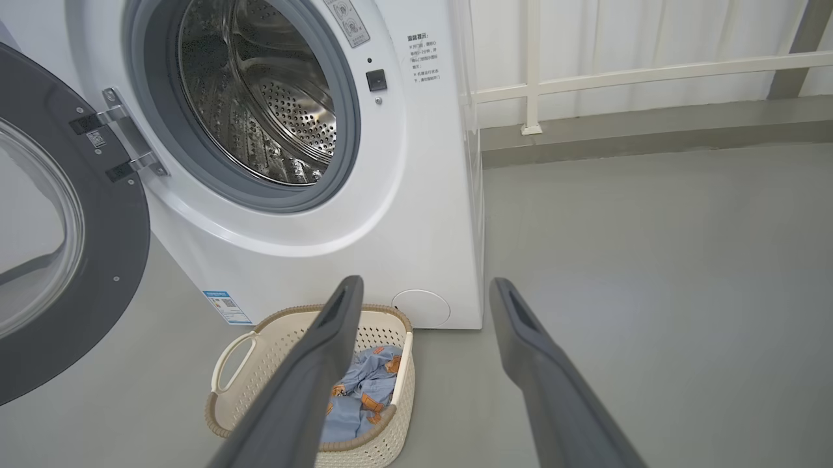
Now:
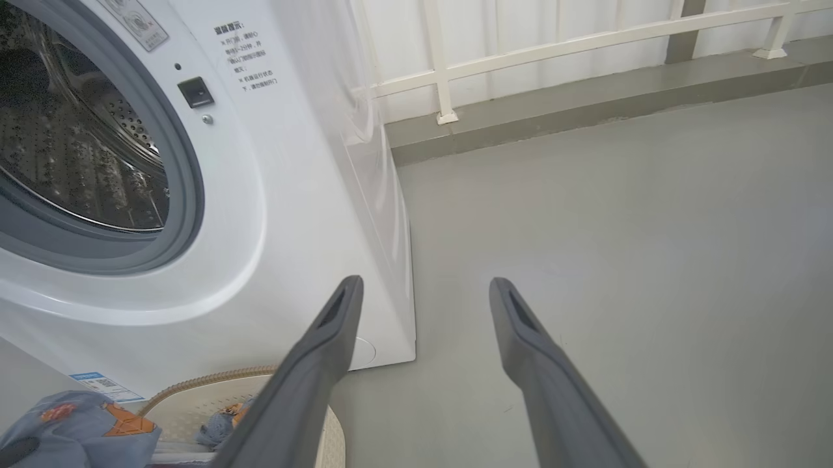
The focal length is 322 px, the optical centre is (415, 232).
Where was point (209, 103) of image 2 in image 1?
[383, 89]
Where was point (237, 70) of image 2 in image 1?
[414, 67]
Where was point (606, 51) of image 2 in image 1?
[705, 80]
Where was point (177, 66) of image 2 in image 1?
[369, 60]
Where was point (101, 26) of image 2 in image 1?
[325, 26]
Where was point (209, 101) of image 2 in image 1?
[384, 88]
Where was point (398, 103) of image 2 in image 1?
[486, 111]
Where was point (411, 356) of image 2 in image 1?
[479, 326]
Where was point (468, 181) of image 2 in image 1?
[544, 190]
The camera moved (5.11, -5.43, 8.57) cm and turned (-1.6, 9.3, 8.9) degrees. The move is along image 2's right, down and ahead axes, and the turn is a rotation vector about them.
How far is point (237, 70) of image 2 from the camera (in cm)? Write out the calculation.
Same point in image 1: (414, 67)
Lens distortion: small
Without the rotation = (414, 67) rotated by (1.6, -9.3, -8.9) degrees = (334, 58)
Shift in x = 334 - 237 = 97 px
Pixels from centre = 334 - 415 = -81 px
Depth = (focal length * move right - pixels from centre * move ahead) / shift = (322 * 5.11 - (-81) * 8.57) / 97 = (1645.42 - (-694.17)) / 97 = 2339.59 / 97 = 24.1 cm
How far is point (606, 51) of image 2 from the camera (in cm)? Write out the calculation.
Same point in image 1: (705, 80)
Lens distortion: too large to triangulate
Depth: about 105.9 cm
